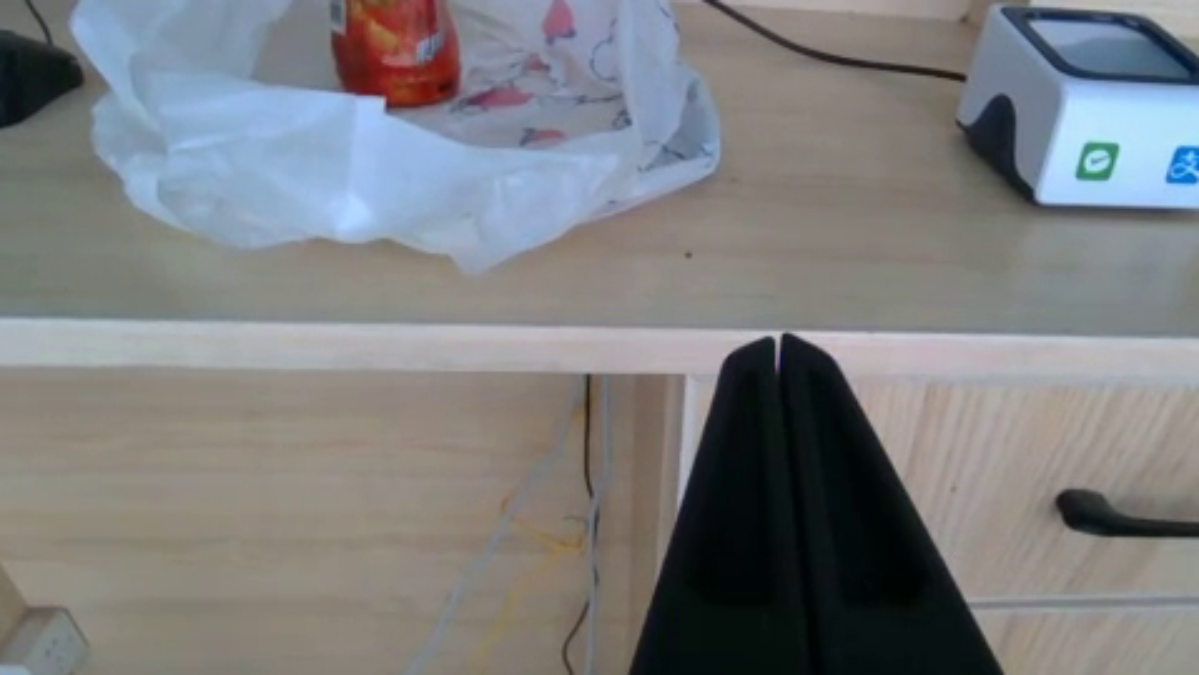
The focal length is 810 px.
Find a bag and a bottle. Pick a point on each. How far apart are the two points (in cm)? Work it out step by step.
Bag: at (560, 106), depth ≈ 43.7 cm
Bottle: at (395, 33), depth ≈ 40.2 cm
Difference across the image ≈ 8.0 cm
Depth difference = 43.7 - 40.2 = 3.5 cm
Total distance = √(difference across the image² + depth difference²) = √(8.0² + 3.5²) = 8.7 cm
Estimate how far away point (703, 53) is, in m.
0.53
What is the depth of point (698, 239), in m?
0.33
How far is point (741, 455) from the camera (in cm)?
9.1
